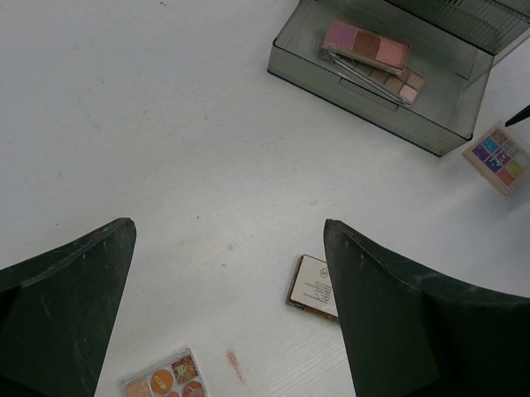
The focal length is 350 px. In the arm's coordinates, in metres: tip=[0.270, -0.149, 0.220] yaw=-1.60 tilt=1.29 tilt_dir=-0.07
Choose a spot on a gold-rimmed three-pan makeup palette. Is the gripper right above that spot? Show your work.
Gold-rimmed three-pan makeup palette: at (174, 378)
Where the gripper would land: (209, 286)
Offset right in the picture: about -0.028 m
Offset up in the picture: about -0.079 m
Picture right, in the arm's axes = (cos(yaw), sin(yaw)) = (cos(-1.60), sin(-1.60)) = (-0.029, -1.000)
Picture up, in the arm's axes = (-sin(yaw), cos(yaw)) = (1.000, -0.029)
Move = offset right * picture right + offset up * picture up = -0.028 * (-0.029, -1.000) + (-0.079) * (1.000, -0.029) = (-0.078, 0.030) m
Target = tip + move = (0.270, -0.149) + (-0.078, 0.030) = (0.192, -0.119) m
Distance to move = sqrt((-0.078)^2 + 0.030^2) = 0.084 m
Lined up (within 0.02 m)? 0.084 >= 0.02, so no
